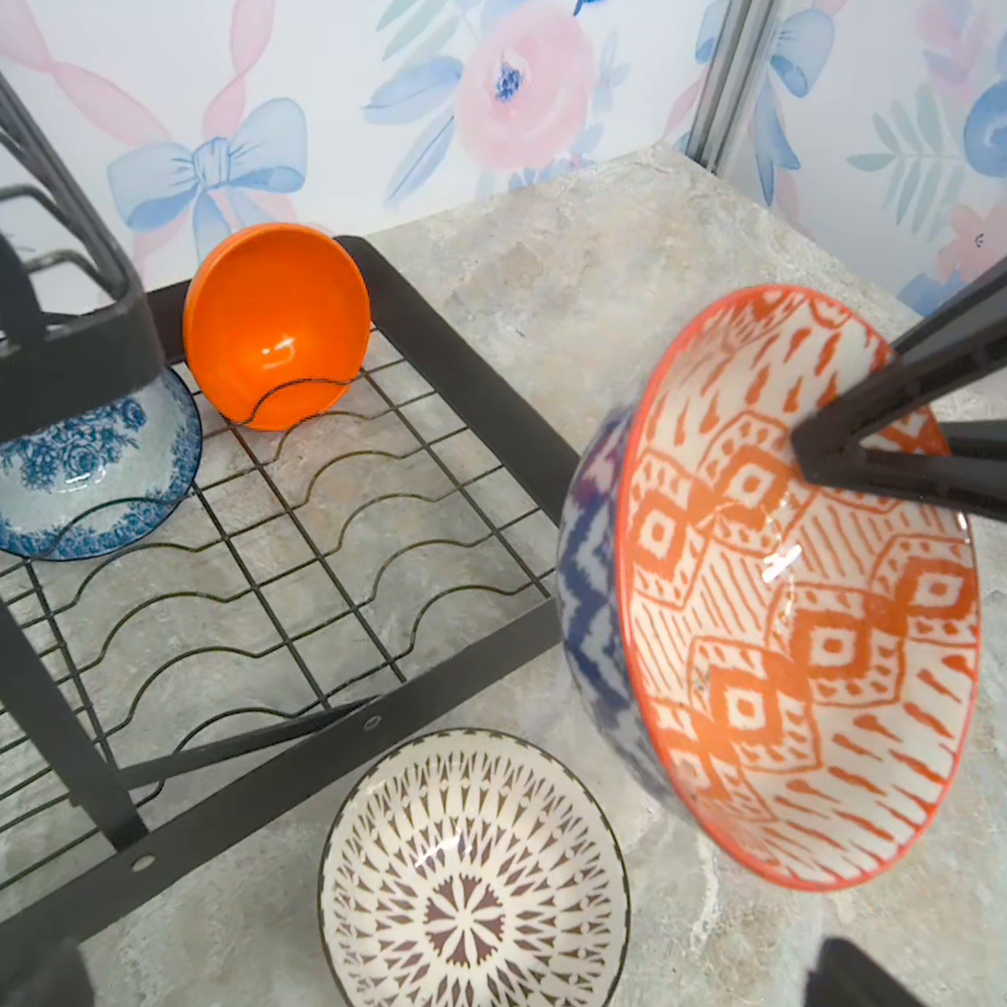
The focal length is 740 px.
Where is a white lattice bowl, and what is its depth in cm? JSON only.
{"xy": [472, 903], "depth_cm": 31.0}
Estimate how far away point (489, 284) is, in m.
0.582
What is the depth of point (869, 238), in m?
0.674
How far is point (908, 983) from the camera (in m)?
0.318
